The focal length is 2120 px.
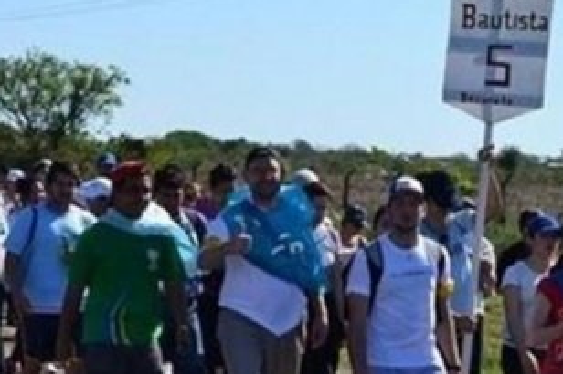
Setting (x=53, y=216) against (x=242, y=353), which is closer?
(x=242, y=353)

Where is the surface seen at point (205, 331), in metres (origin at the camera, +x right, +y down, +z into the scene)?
(-0.52, 1.00, 14.64)

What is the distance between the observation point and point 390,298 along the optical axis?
10.7m

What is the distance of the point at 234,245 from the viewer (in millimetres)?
11072

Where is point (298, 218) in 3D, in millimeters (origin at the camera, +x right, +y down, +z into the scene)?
(92, 166, 11338)

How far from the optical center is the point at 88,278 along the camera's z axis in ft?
37.5

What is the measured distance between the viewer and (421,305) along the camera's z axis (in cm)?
1072

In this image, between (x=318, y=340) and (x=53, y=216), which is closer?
(x=318, y=340)

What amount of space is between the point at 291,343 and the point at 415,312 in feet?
3.05

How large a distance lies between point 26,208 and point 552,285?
4.86m

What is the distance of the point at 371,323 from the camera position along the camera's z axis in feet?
35.2

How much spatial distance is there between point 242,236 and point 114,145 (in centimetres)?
4221

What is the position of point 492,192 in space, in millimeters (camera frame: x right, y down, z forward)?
(1391, 36, 14080)

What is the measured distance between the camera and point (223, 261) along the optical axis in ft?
36.9

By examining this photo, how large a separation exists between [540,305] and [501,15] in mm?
3091

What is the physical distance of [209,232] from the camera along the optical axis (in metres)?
11.3

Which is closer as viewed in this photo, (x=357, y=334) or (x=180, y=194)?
(x=357, y=334)

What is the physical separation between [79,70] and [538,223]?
53.3m

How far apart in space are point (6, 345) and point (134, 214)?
921 centimetres

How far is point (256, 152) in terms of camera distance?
449 inches

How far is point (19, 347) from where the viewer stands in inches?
649
